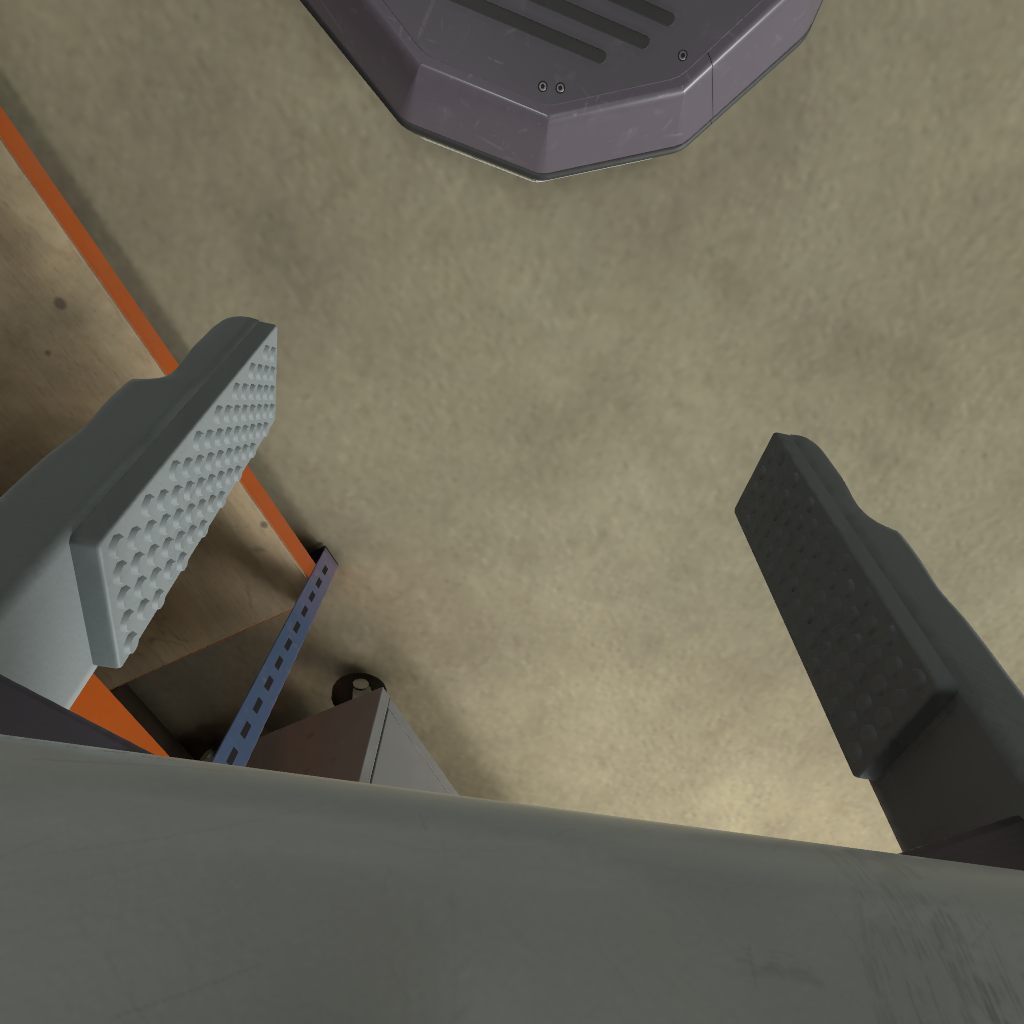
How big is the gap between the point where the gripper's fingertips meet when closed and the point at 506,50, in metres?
0.578

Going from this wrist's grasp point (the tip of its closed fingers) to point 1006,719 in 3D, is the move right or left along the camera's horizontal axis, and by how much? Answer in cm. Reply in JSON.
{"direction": "right", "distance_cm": 5.9}

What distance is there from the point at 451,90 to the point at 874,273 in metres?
0.616

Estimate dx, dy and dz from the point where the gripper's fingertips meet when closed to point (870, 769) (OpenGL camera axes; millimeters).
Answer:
(50, -57, 45)

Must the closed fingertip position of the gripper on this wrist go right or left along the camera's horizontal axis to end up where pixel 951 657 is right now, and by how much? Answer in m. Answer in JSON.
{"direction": "right", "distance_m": 0.058}

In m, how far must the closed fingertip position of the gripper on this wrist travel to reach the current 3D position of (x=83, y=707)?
0.555

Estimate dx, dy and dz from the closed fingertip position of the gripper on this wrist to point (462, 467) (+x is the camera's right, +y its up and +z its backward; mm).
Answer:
(-77, 48, -860)

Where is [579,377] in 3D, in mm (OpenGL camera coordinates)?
(95, 190, -951)

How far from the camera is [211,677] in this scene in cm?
115.8

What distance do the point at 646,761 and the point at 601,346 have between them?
76.9 cm

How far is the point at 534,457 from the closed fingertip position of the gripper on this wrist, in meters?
0.857

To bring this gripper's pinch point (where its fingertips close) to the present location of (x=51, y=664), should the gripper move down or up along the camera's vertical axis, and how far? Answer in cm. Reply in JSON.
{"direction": "down", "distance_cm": 3.6}

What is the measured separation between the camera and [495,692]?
1177mm

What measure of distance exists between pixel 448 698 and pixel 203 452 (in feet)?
3.710

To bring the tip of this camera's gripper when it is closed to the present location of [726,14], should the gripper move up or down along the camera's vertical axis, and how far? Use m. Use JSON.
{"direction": "up", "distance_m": 0.404}

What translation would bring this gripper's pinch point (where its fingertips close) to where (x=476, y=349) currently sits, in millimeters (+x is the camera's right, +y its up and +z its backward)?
(-52, 207, -789)

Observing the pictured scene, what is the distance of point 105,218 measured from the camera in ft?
2.825

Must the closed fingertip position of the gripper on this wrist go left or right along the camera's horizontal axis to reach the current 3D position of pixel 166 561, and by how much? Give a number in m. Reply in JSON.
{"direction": "left", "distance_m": 0.053}

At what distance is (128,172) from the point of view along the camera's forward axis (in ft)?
2.755

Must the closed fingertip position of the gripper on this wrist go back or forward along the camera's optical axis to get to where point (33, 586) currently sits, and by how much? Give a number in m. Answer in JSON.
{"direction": "back", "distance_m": 0.075}
